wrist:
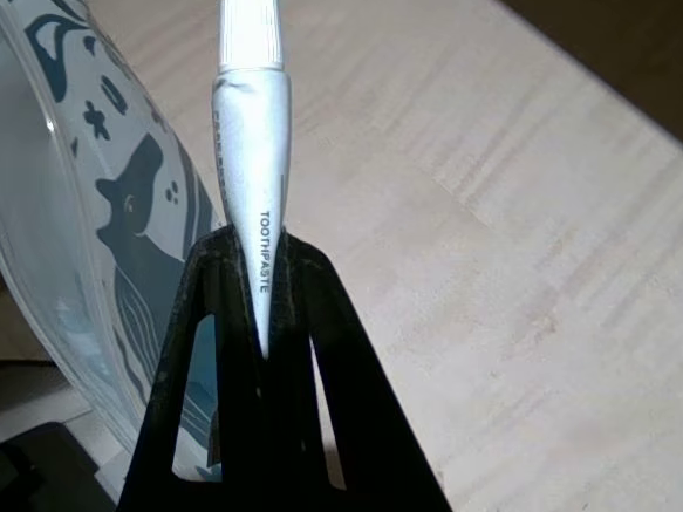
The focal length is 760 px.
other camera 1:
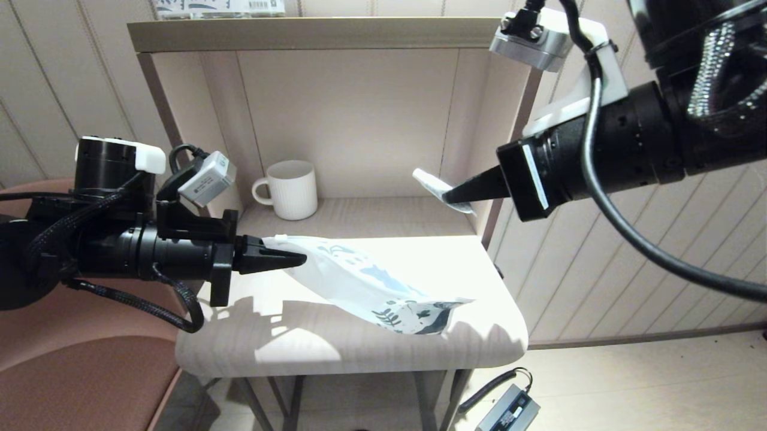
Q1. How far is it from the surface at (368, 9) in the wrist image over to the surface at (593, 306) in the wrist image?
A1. roughly 16.2 centimeters

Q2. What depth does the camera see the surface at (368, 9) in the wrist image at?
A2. I'd say 35.6 centimeters.

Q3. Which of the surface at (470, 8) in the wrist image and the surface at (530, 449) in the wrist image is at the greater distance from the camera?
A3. The surface at (470, 8) in the wrist image, I'd say.

